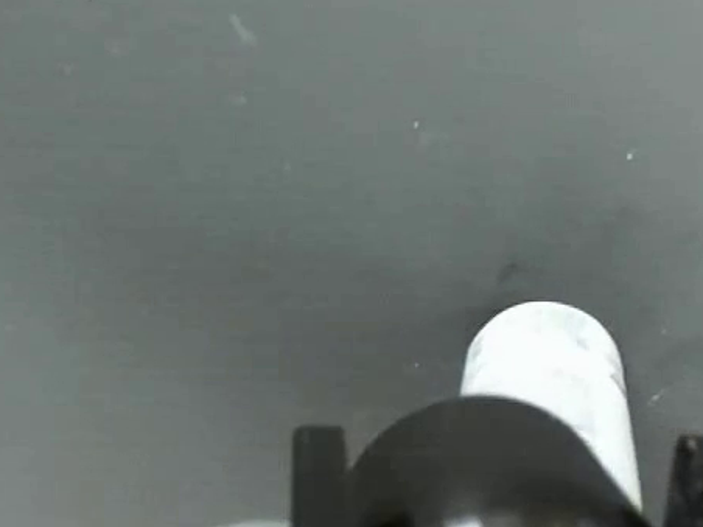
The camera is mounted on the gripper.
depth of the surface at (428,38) In this image, the depth of the surface at (428,38) is roughly 370 mm.
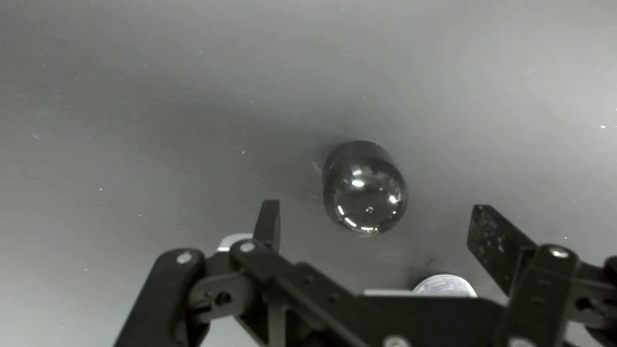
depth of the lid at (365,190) In this image, the depth of the lid at (365,190) is roughly 209 mm.
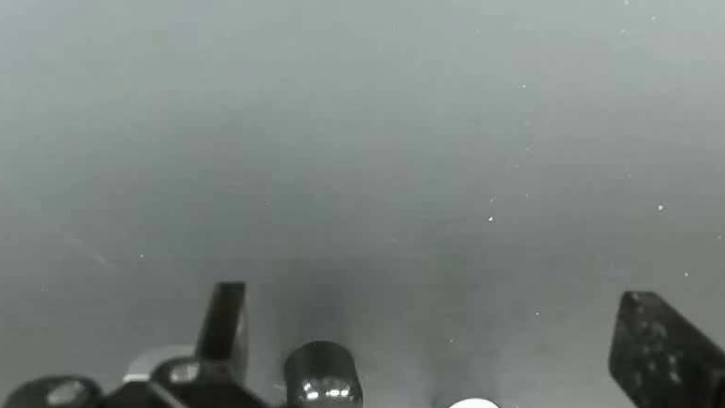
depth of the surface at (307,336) In this image, the depth of the surface at (307,336) is roughly 485 mm.
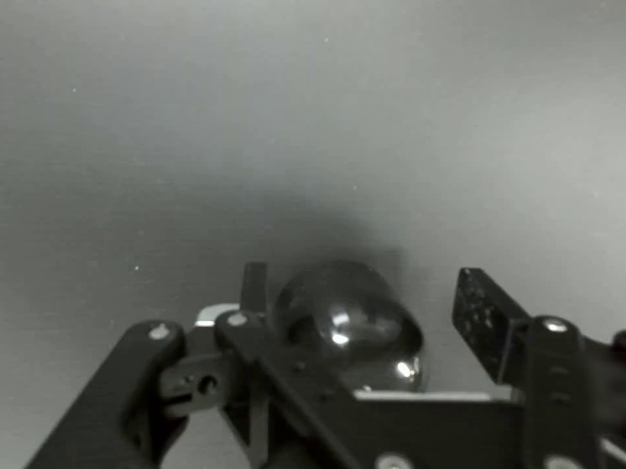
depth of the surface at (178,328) In this image, the depth of the surface at (178,328) is roughly 113 mm.
